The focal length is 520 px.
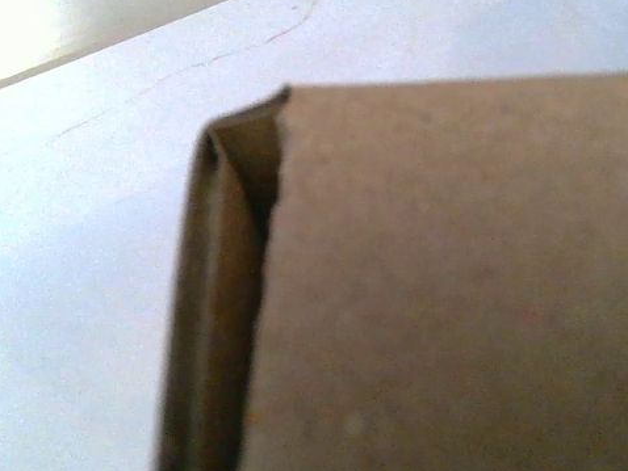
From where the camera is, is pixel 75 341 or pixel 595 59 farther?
pixel 595 59

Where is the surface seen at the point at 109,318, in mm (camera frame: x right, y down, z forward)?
(-84, 34, 217)

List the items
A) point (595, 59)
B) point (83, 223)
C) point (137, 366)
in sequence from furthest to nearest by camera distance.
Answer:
point (595, 59)
point (83, 223)
point (137, 366)

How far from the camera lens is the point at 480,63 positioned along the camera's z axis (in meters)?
0.299

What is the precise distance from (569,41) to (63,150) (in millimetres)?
297

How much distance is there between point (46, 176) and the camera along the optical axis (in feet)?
0.917

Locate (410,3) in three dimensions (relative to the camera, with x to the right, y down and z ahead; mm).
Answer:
(65, -156, 350)

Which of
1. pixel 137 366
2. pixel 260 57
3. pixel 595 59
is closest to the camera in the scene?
pixel 137 366

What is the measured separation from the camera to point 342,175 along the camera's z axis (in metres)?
0.063

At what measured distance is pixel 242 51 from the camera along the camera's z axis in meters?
0.334

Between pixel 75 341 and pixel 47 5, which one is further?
pixel 47 5

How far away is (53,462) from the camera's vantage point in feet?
0.593

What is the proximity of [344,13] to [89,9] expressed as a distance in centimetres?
16.5

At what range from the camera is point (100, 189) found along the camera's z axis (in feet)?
0.879

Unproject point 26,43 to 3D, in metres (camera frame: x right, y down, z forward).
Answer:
(-0.179, -0.119, 0.343)

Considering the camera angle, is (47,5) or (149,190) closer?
(149,190)

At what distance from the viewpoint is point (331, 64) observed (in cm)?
31.4

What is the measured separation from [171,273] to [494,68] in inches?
8.28

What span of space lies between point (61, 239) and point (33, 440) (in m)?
0.096

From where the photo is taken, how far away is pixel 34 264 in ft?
0.791

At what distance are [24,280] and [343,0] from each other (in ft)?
0.871

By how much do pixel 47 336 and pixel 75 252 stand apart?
43 millimetres

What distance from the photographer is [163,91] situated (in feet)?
1.038
